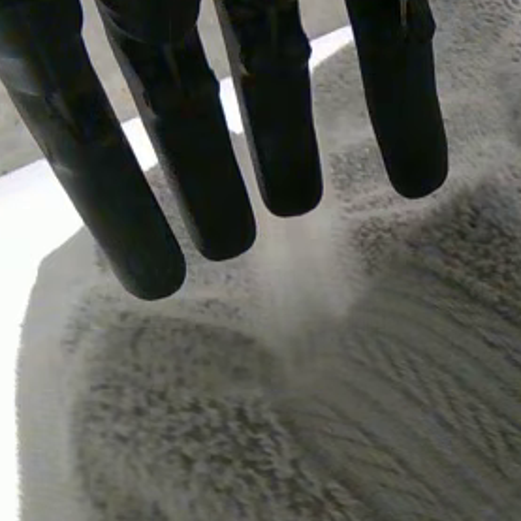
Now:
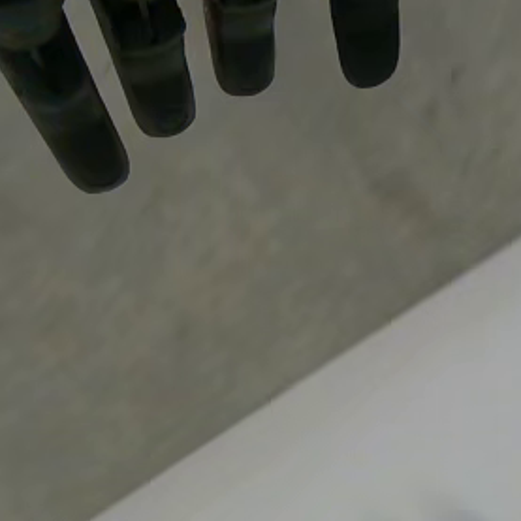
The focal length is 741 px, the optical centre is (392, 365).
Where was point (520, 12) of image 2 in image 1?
out of view
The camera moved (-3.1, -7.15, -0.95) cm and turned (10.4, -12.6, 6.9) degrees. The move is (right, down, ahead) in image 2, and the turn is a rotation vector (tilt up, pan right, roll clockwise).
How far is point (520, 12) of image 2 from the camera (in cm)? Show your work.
Same point in image 1: out of view, so can't triangulate
Depth by eye ≈ 70.5 cm
